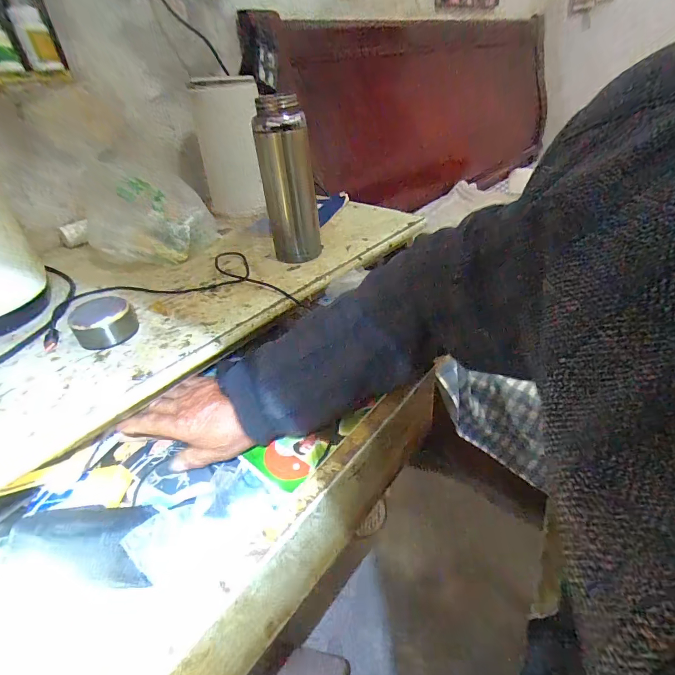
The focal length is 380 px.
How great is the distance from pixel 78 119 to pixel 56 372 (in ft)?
1.762

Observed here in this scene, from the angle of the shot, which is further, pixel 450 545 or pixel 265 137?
pixel 450 545

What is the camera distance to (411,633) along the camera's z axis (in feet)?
2.769

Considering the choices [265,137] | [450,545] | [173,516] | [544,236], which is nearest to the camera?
[544,236]

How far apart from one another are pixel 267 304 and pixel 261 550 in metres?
0.289

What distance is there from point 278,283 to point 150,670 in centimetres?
41.8

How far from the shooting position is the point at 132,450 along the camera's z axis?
1.557 ft

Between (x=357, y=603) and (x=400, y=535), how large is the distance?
0.192 metres

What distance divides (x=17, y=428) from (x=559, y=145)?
0.495 m

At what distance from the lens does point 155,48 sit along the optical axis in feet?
2.385

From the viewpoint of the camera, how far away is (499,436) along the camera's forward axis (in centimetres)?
86.8

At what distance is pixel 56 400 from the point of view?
369 mm

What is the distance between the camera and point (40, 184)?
2.176 ft

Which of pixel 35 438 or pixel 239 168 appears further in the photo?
pixel 239 168

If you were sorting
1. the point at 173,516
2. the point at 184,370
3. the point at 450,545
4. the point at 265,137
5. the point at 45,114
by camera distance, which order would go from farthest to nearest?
the point at 450,545
the point at 45,114
the point at 265,137
the point at 184,370
the point at 173,516

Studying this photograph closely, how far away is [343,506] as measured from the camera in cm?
35.6

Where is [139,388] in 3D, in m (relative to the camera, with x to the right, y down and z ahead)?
(-0.199, 0.052, 0.379)

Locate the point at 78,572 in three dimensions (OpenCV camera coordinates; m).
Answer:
(-0.234, 0.212, 0.341)

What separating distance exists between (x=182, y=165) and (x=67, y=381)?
2.101 ft

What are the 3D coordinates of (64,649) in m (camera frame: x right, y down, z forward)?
(-0.221, 0.252, 0.306)

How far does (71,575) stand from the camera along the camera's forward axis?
1.116 feet

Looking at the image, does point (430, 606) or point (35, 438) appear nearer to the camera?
point (35, 438)

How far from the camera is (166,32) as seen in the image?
76.4 centimetres
